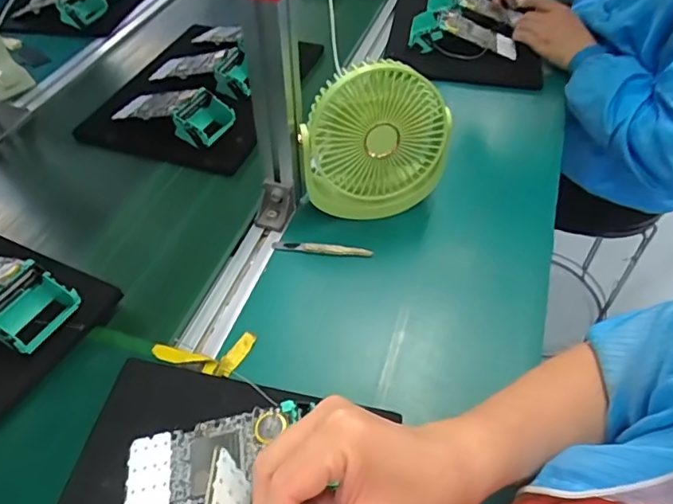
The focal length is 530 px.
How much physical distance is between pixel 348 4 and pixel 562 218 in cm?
60.9

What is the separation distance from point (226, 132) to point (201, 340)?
30.8 centimetres

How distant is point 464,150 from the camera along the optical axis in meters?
1.023

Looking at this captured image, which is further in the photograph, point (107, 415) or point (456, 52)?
point (456, 52)

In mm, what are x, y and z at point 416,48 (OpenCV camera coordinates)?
(131, -335, 886)

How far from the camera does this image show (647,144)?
753 mm

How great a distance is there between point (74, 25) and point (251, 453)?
0.884 m

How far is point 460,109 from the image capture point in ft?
2.998

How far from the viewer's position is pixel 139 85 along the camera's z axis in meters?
0.816

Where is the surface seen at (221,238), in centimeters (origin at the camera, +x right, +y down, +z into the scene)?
(-15.0, -1.7, 68.7)

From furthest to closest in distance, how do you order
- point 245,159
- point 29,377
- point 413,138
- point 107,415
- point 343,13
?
1. point 343,13
2. point 245,159
3. point 413,138
4. point 29,377
5. point 107,415

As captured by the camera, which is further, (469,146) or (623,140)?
(469,146)

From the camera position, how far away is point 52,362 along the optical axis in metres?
0.489

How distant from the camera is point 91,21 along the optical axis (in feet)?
3.135

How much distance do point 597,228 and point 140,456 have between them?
962 millimetres

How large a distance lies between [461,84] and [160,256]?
540 millimetres

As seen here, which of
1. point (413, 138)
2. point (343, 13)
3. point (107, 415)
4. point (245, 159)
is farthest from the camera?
point (343, 13)

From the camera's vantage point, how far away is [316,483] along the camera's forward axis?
0.251 meters

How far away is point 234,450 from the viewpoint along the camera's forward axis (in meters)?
0.398

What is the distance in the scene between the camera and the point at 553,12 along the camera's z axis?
2.742 feet

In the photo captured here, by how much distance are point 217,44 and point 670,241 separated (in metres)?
0.985

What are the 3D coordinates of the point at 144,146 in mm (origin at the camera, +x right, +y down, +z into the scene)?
(-261, -143, 721)

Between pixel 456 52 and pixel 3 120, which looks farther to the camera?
pixel 456 52
